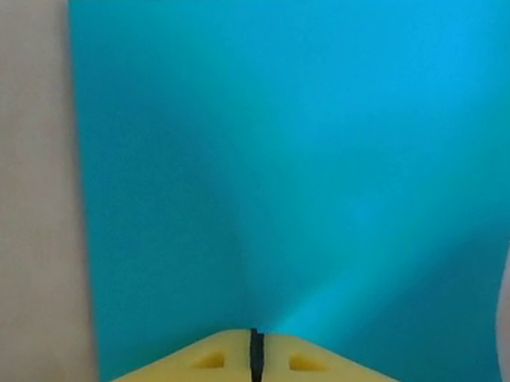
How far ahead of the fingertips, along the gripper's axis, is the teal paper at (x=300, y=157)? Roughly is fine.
That'd be 2 centimeters.
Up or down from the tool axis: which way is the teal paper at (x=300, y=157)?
It's up.
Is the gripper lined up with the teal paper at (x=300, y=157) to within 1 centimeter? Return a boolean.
False
